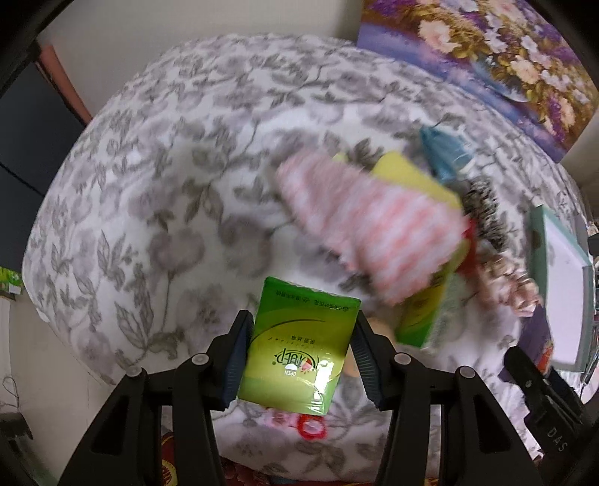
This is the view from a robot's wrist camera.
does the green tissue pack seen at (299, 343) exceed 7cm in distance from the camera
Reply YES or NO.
YES
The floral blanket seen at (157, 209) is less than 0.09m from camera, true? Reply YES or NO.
NO
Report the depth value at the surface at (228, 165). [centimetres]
22.6cm
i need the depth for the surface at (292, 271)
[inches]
7.8in
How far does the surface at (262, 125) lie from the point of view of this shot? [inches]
9.3in
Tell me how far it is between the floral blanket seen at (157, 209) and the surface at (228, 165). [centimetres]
9.2cm
